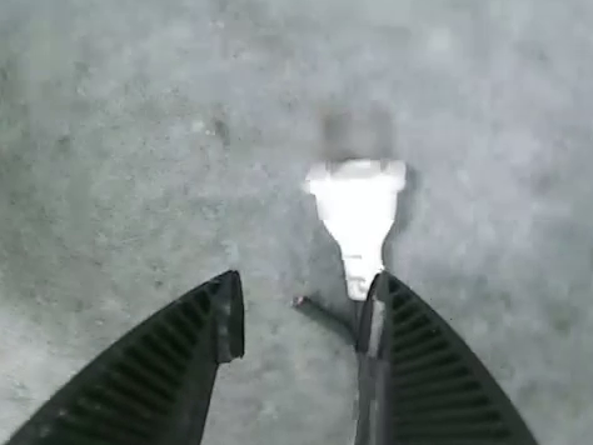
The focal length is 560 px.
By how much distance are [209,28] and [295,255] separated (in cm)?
6.9

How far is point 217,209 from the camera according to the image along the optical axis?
16.5 cm

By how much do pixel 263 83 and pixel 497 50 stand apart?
57mm

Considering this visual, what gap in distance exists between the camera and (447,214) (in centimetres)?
15.4

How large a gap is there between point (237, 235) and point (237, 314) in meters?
0.05

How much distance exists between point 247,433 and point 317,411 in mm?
29

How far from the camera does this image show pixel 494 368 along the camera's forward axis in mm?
174

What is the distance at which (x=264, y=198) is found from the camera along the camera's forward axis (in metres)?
0.16

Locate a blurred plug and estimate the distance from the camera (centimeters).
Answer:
[358,206], 15.4 centimeters

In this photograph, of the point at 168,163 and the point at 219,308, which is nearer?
the point at 219,308

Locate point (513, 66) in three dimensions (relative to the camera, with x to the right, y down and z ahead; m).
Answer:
(0.051, -0.037, 0.134)

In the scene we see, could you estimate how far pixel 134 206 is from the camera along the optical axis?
170mm

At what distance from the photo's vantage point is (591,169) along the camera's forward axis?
0.14 meters

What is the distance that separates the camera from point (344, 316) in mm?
175

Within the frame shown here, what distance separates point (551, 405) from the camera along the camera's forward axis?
177 millimetres

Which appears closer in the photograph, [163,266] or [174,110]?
[174,110]

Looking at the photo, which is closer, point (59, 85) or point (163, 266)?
point (59, 85)

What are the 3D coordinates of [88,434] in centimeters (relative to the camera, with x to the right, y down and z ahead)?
(-3.0, 3.1, 8.3)
